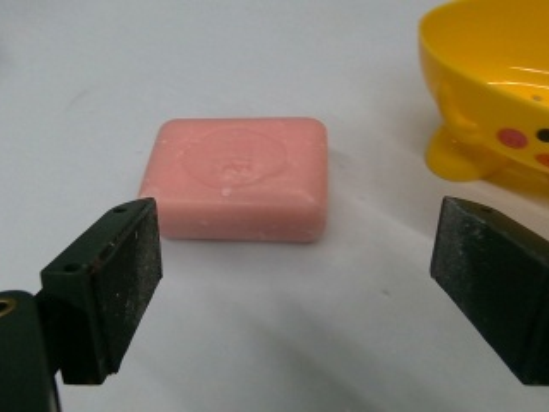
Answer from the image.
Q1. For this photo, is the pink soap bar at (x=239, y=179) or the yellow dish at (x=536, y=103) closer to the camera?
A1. the yellow dish

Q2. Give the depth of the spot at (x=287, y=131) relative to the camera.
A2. about 0.160 m

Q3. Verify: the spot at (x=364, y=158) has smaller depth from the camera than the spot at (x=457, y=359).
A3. no

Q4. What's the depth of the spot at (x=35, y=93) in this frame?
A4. about 0.236 m

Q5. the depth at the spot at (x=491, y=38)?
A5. about 0.161 m

